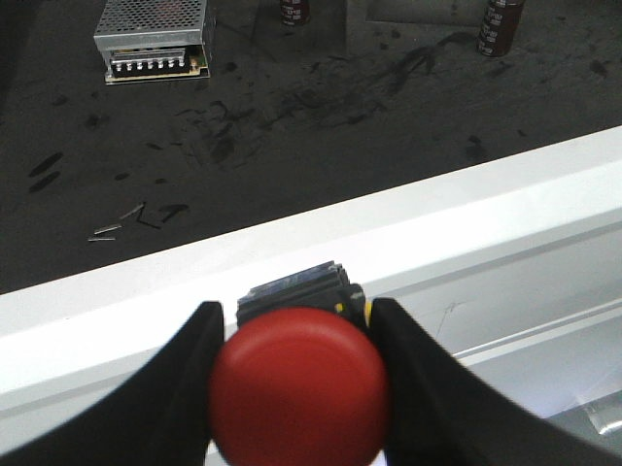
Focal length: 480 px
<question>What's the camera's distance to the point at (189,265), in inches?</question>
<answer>around 11.2 inches</answer>
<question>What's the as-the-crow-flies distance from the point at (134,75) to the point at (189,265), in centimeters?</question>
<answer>around 23.8 centimeters</answer>
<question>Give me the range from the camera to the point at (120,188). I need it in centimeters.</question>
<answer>around 36.3 centimeters</answer>
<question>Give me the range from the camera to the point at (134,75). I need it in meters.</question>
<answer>around 0.442 meters</answer>
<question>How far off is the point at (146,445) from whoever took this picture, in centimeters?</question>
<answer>around 6.3 centimeters</answer>
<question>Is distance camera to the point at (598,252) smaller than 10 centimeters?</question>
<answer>no</answer>
